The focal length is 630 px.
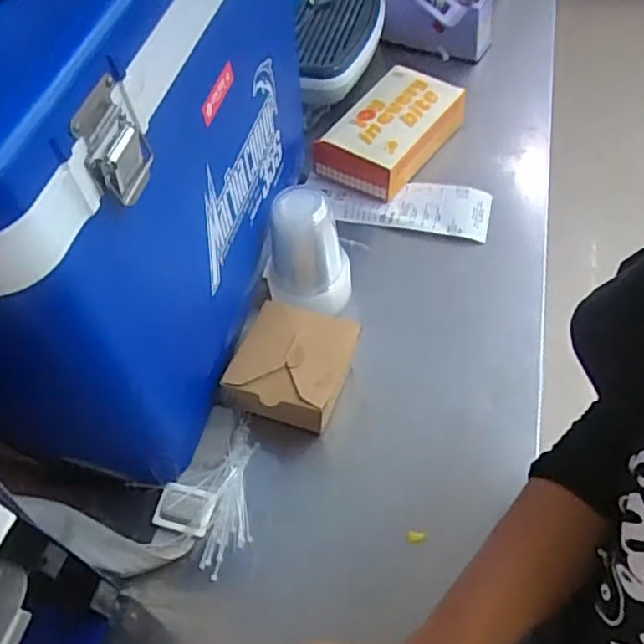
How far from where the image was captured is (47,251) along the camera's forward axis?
318mm

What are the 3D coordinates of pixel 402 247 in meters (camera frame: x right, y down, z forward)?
(0.097, -0.090, 0.752)

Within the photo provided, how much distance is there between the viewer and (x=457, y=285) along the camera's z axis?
0.723 m

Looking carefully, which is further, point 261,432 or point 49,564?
point 261,432

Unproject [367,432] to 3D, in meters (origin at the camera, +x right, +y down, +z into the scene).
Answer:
(0.046, 0.113, 0.639)

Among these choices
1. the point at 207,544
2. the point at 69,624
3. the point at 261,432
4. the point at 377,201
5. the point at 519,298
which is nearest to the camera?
the point at 69,624

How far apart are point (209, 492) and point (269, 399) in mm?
104

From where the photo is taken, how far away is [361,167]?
761 mm

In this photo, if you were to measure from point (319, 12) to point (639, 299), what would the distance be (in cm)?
64.6

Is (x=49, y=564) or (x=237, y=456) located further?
(x=237, y=456)

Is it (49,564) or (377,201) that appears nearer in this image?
(49,564)

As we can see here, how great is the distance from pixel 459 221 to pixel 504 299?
0.368ft

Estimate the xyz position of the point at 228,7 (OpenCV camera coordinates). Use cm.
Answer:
(-7.3, -24.6, 48.9)

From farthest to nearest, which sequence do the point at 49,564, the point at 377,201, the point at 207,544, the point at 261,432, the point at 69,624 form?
1. the point at 377,201
2. the point at 261,432
3. the point at 207,544
4. the point at 69,624
5. the point at 49,564

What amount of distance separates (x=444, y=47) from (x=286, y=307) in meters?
0.550

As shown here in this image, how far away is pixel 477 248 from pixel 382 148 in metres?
0.165

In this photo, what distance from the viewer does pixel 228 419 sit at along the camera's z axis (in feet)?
2.000

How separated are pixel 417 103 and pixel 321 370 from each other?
0.402 metres

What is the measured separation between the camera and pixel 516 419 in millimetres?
636

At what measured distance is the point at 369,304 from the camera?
28.56 inches

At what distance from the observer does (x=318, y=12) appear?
34.10 inches

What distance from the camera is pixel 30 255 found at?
31.1 cm

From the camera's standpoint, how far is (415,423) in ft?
2.111
